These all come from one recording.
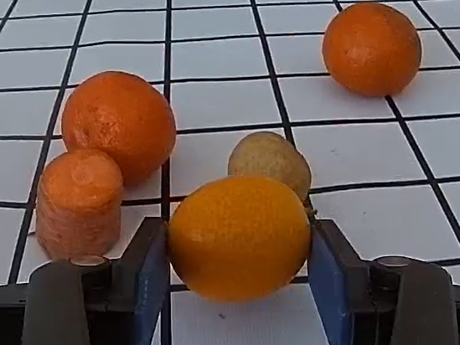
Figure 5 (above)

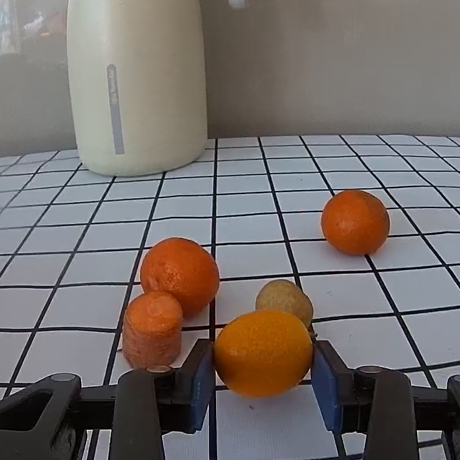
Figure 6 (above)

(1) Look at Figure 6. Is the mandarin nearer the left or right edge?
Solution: Right.
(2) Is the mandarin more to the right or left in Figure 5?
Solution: Right.
